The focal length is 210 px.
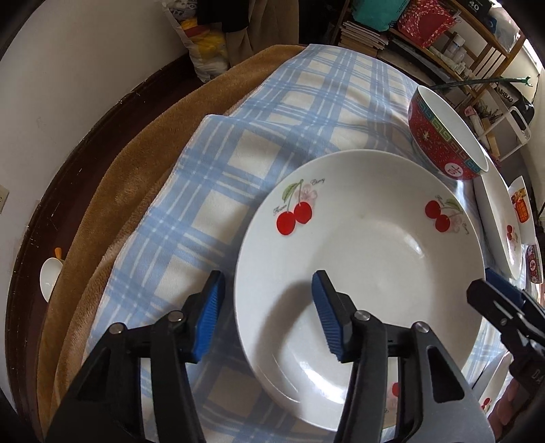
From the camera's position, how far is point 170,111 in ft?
0.767

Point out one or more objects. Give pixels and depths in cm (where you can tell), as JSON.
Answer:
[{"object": "red patterned bowl", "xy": [443, 136]}, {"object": "brown blanket", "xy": [112, 204], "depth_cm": 20.5}, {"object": "blue plaid cloth", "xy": [204, 164], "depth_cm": 13.8}, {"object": "white spoon", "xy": [49, 276]}]

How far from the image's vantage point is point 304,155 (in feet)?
0.474

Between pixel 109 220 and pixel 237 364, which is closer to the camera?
pixel 237 364

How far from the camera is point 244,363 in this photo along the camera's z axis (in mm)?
101

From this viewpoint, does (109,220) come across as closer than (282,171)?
No

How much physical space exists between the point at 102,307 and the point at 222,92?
275 millimetres

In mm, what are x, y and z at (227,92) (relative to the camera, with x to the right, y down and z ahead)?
(-56, -173, 240)

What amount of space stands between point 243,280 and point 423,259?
0.442 ft

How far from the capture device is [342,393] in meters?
0.092

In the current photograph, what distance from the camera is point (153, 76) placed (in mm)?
631

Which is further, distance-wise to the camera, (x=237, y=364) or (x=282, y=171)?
(x=282, y=171)

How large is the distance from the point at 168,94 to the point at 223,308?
0.990 metres

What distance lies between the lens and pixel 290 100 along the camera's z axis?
0.590ft

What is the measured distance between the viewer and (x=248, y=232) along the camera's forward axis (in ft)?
0.354

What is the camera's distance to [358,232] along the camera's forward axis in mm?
135

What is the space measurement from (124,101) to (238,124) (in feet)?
2.697

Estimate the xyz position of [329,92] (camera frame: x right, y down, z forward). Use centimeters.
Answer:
(6.6, -14.1, 19.1)
